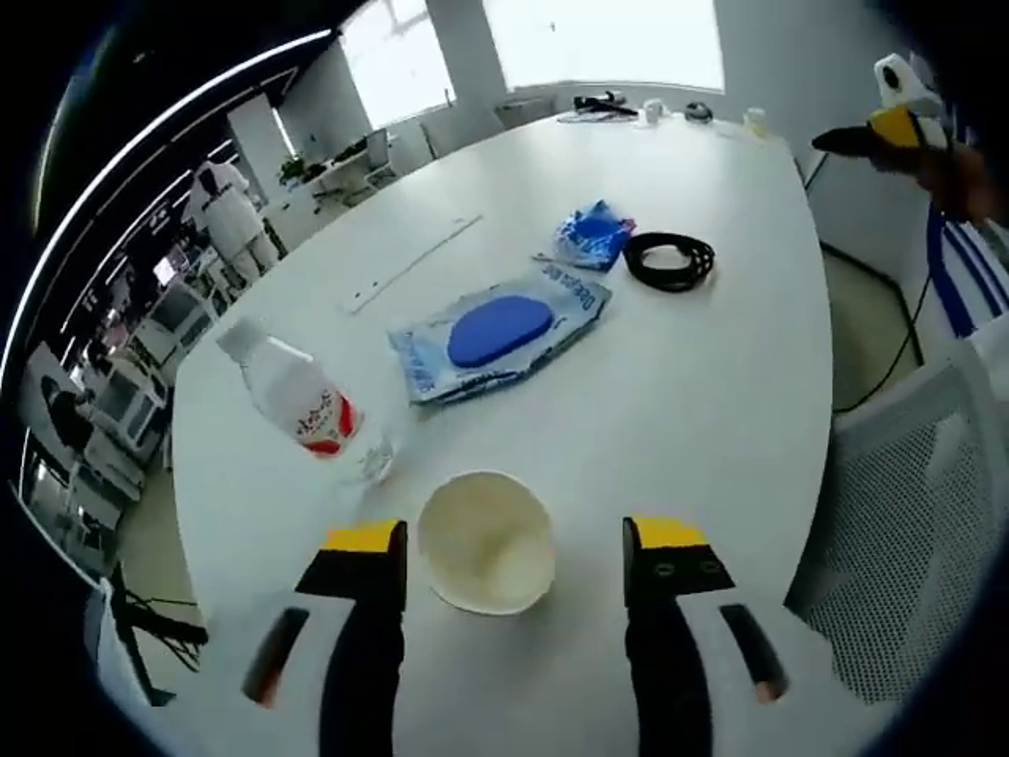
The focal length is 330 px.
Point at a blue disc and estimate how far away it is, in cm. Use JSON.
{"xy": [506, 322], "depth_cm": 33.3}
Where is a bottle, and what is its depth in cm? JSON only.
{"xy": [292, 393], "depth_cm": 17.0}
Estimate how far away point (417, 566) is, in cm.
20.9
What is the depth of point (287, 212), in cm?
221.2
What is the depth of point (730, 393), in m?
0.240
